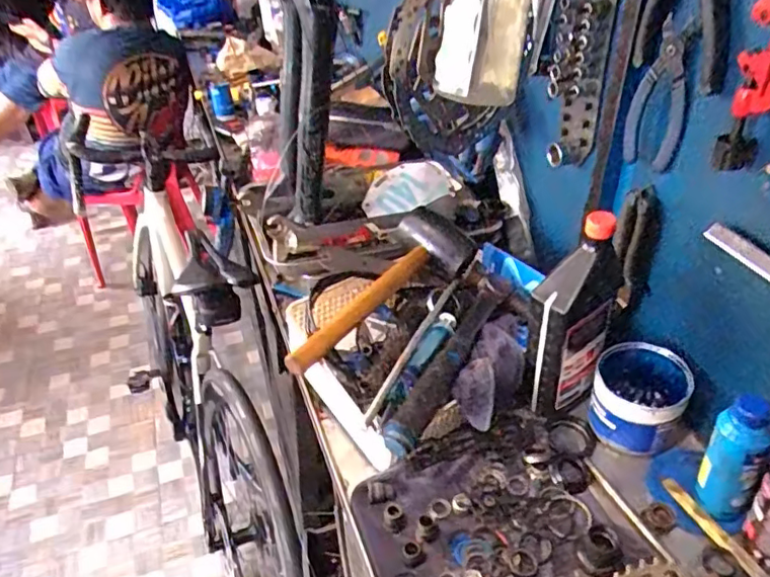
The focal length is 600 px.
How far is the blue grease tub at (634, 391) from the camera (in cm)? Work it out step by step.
Edge pixels: (640, 341), (640, 456)
Actual size parallel to the image plane ≈ 13.6 cm
Size in the image = 456 - 341 = 115 px
Depth = focal length * actual size / size in the image = 600 * 13.6 / 115 = 71.0 cm
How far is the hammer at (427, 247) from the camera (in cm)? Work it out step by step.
Edge pixels: (435, 212), (298, 374)
Actual size parallel to the image plane ≈ 28.0 cm
Size in the image = sqrt((435 - 298)^2 + (374 - 212)^2) = 212 px
Depth = focal length * actual size / size in the image = 600 * 28.0 / 212 = 79.2 cm
